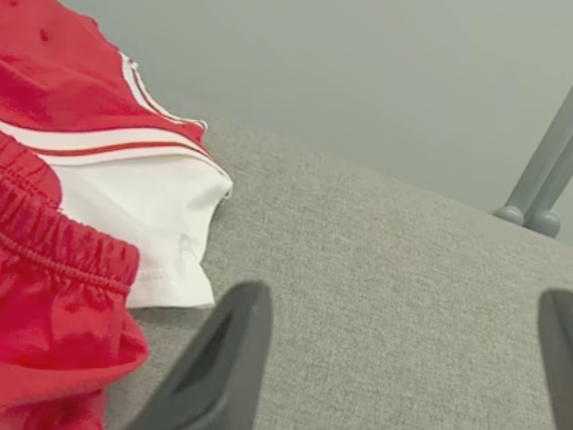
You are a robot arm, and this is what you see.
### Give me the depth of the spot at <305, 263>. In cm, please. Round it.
33 cm

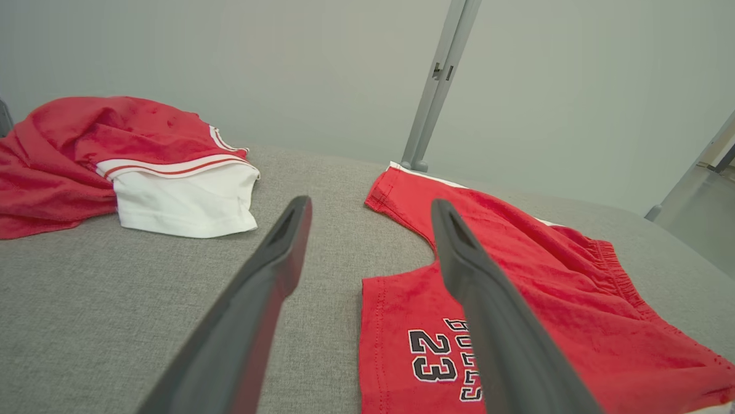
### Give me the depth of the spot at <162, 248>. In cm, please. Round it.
24 cm

